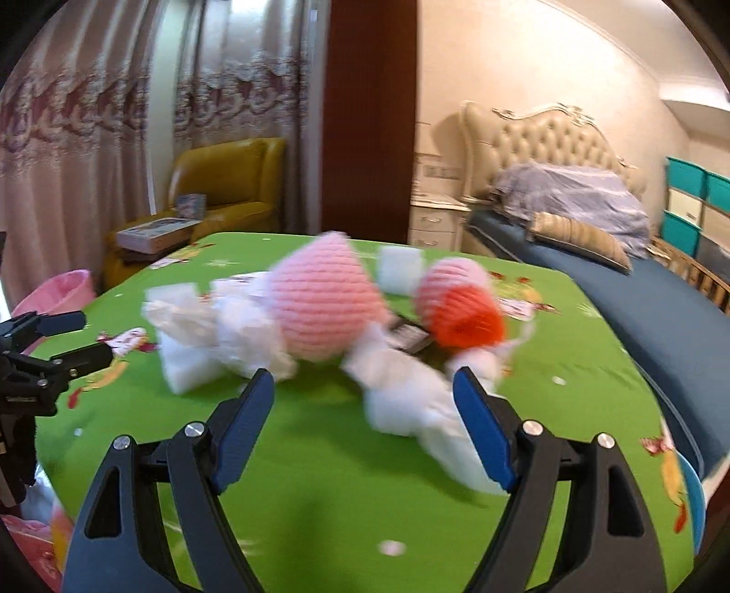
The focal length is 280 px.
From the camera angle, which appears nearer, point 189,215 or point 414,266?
point 414,266

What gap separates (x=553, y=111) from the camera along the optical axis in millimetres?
1407

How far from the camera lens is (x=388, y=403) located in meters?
0.16

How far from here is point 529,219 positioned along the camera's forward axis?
1284 mm

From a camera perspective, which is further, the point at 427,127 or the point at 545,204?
the point at 427,127

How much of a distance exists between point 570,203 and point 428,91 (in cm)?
119.7

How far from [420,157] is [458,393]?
1951 millimetres

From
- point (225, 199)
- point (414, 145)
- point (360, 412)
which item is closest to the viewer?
point (360, 412)

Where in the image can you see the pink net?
(320, 297)

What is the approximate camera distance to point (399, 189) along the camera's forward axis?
0.76 meters

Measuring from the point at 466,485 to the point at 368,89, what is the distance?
2.790ft

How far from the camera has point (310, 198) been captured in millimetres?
1705

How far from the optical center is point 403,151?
2.314 feet

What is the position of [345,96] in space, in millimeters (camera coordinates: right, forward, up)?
(-55, 635, 570)

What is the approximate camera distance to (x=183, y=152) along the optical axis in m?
1.55

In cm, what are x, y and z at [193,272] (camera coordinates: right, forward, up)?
(-28.8, 40.7, 4.6)

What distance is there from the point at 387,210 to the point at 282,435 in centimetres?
72.5

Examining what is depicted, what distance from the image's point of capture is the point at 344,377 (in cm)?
22.4
